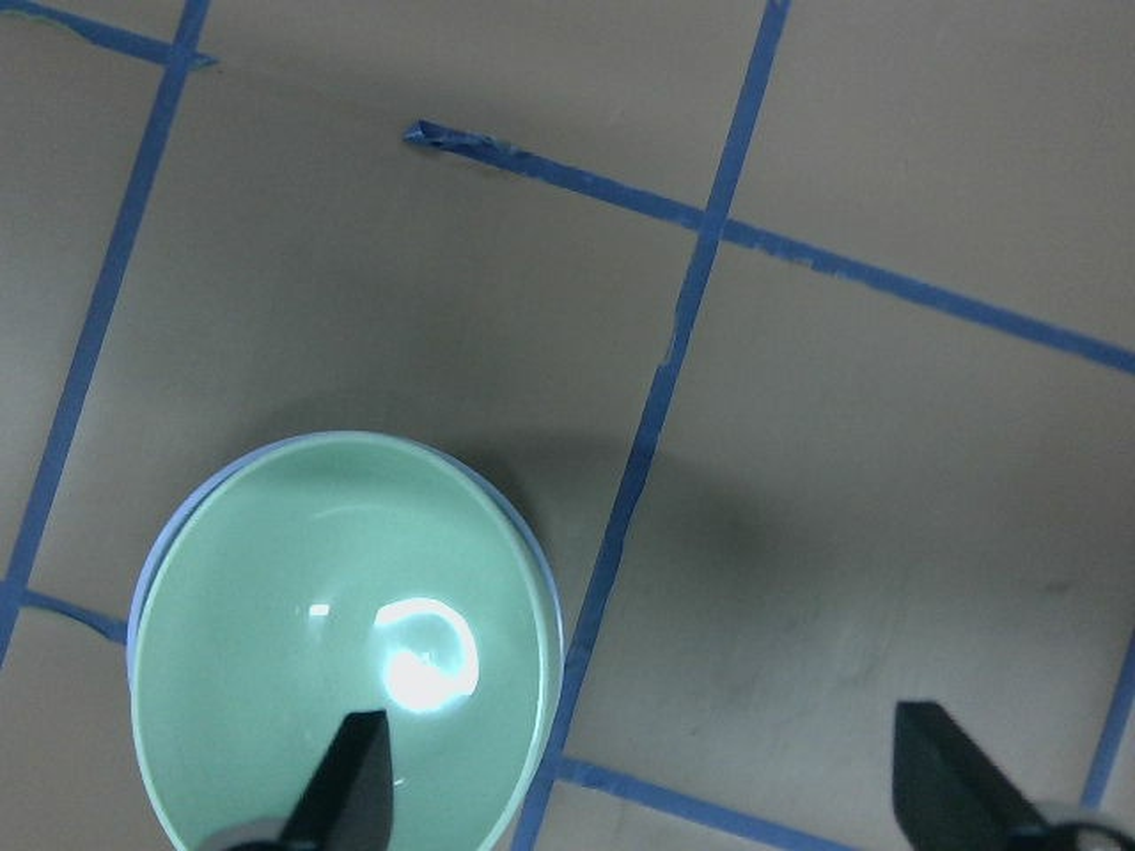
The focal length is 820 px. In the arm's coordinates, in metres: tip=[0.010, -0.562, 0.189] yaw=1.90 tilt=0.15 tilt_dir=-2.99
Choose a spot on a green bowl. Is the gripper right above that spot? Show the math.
Green bowl: pixel (352, 575)
Going straight down, the gripper lands at: (593, 578)
Gap right in the image ≈ -0.102 m
Gap up in the image ≈ 0.005 m
Image right, in the arm's axes = (cos(yaw), sin(yaw)) = (cos(1.90), sin(1.90)) = (-0.323, 0.946)
Image up, in the arm's axes = (-sin(yaw), cos(yaw)) = (-0.946, -0.323)
Move = gap right * image right + gap up * image up = -0.102 * (-0.323, 0.946) + 0.005 * (-0.946, -0.323) = (0.028, -0.098) m
New position = tip + move = (0.010, -0.562) + (0.028, -0.098) = (0.038, -0.660) m
Length of the move = sqrt(0.028^2 + (-0.098)^2) = 0.102 m
Lined up (within 0.02 m)? 0.102 >= 0.02, so no
